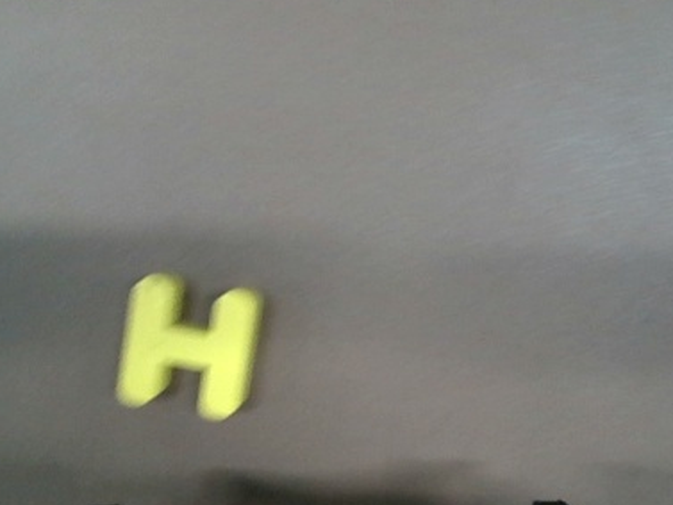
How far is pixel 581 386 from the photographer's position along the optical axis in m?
0.175

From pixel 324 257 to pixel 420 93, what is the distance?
1.89 inches

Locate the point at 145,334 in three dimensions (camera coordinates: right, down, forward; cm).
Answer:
(-4.6, 2.0, 17.1)

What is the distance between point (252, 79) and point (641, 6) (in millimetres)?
99

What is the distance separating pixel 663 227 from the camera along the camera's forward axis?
172 millimetres

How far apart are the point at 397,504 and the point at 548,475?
40 mm

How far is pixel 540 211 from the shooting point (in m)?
0.173

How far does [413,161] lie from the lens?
174 mm

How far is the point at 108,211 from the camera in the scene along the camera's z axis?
18.0 centimetres

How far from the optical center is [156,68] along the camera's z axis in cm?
17.7

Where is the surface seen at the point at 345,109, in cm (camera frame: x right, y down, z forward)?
(0.2, -3.6, 17.5)

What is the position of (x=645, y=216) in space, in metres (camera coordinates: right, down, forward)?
(0.079, -0.009, 0.172)

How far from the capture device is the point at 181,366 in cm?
18.0

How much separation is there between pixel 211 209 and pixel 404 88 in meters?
0.058

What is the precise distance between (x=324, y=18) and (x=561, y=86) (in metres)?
0.062

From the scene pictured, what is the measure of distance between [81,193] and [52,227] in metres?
0.012

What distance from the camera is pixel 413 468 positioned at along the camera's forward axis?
178 mm

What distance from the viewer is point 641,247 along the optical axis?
17.2cm
